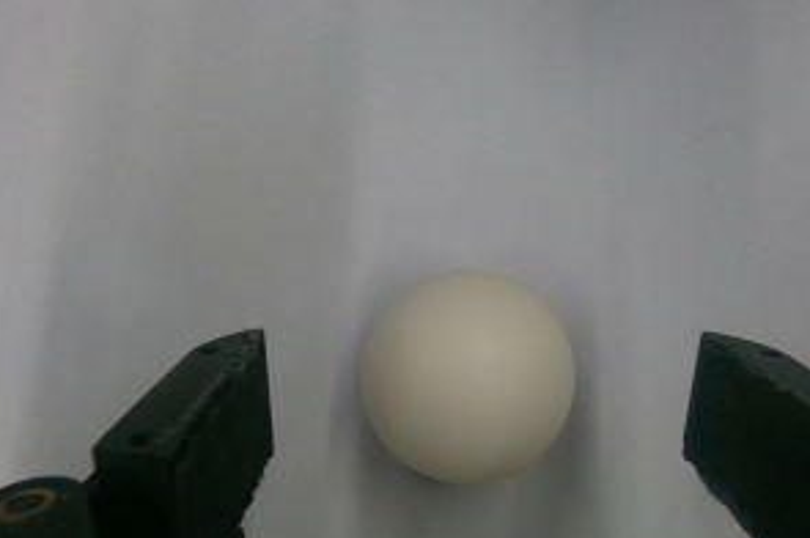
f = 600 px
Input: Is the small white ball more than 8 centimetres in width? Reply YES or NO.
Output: NO
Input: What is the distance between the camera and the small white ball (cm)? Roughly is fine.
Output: About 10 centimetres
